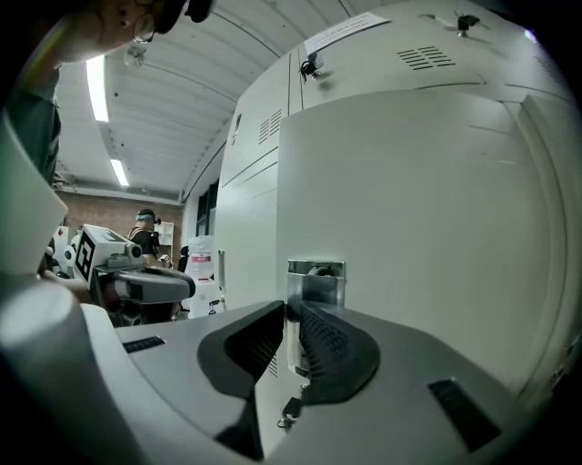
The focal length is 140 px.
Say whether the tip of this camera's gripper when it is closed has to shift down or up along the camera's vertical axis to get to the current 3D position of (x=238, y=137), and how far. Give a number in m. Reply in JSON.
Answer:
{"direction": "up", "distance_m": 0.331}

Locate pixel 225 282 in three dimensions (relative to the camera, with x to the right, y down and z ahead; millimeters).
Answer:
(-164, 118, 309)

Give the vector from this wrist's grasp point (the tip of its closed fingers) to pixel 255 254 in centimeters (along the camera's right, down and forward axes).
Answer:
(-5.6, -1.9, 12.4)

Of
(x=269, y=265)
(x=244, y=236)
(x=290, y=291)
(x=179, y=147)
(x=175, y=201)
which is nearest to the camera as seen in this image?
(x=290, y=291)

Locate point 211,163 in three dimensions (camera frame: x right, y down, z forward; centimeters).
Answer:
(-136.6, -121.7, 199.3)

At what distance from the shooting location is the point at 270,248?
205mm

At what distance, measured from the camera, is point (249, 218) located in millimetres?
249

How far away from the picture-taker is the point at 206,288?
48.81 inches

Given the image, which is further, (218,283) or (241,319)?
(218,283)

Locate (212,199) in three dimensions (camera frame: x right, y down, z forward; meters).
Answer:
(-1.720, -0.764, 2.693)

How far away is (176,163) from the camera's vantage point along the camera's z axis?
83.93 inches

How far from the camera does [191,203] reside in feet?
10.187

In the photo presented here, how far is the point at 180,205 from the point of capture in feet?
11.388

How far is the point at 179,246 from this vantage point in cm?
342.4

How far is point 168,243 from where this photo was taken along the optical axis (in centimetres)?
321.1

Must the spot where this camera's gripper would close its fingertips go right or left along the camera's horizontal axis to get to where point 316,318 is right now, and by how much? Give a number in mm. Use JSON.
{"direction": "right", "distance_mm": 23}

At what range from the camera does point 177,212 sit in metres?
3.454

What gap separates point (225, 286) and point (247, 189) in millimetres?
237

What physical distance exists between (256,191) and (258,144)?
11.0 cm

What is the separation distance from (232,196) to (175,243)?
449.0 centimetres

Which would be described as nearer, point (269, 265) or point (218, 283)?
point (269, 265)

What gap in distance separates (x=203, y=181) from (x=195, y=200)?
94.8 centimetres

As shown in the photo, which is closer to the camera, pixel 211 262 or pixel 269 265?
pixel 269 265

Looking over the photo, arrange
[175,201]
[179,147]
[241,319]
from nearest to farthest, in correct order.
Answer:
[241,319] < [179,147] < [175,201]

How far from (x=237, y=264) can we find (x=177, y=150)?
2893 mm

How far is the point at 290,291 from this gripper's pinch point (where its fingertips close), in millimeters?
9
